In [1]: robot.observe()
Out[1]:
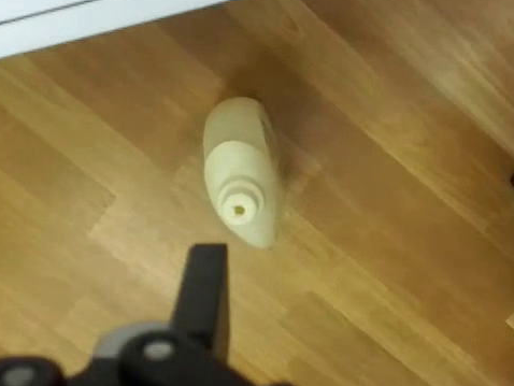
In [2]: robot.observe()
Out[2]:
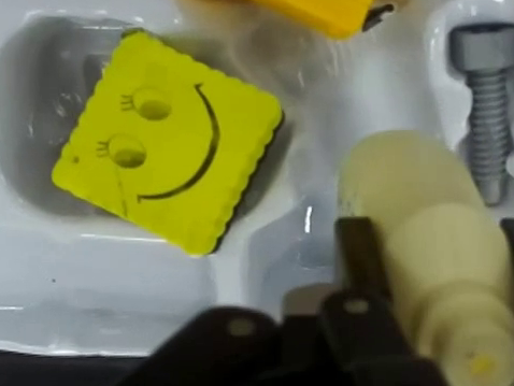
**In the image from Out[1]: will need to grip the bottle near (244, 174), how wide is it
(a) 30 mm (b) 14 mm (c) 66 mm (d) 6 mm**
a

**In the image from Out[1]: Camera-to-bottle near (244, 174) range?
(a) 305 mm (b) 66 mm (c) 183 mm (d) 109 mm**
a

